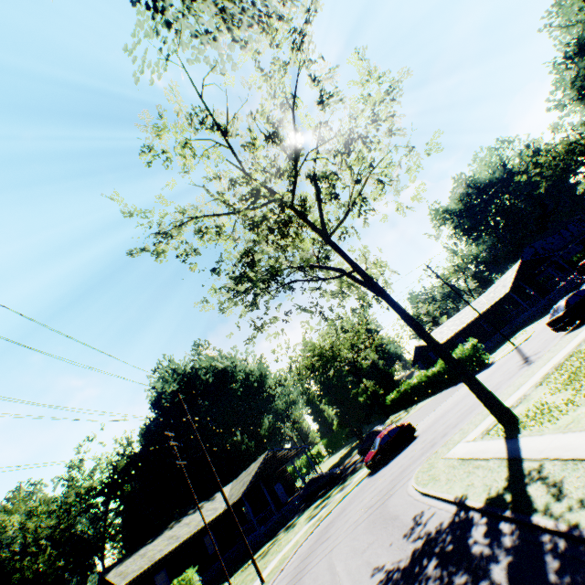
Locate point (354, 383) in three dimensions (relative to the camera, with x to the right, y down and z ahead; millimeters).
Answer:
(15609, 23009, 74000)

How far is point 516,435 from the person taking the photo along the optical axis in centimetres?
1044

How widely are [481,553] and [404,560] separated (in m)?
2.85

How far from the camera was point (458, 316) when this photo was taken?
154 ft

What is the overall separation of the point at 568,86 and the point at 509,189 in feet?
211

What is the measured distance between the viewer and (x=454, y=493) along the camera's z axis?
9.80 m

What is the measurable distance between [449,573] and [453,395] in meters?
24.4

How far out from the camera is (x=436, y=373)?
38312mm

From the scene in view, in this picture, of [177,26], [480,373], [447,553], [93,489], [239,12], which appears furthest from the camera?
[93,489]

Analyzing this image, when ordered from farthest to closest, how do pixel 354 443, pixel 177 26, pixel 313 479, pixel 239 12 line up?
pixel 354 443, pixel 313 479, pixel 177 26, pixel 239 12

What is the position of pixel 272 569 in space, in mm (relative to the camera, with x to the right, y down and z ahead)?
(-1134, 16005, 16875)

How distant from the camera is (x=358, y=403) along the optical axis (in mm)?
58906

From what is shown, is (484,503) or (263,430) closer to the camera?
(484,503)

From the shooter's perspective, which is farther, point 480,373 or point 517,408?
point 480,373

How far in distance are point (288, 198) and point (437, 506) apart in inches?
515

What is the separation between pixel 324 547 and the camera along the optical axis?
1430cm

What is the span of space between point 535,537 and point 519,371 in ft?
53.0

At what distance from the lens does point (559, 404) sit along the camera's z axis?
416 inches

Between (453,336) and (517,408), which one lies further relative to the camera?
(453,336)

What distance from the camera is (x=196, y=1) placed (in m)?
10.7

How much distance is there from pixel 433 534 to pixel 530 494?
324cm

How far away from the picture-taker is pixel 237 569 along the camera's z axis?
25531mm

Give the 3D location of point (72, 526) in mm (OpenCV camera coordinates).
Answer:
(-37484, 39978, 49875)
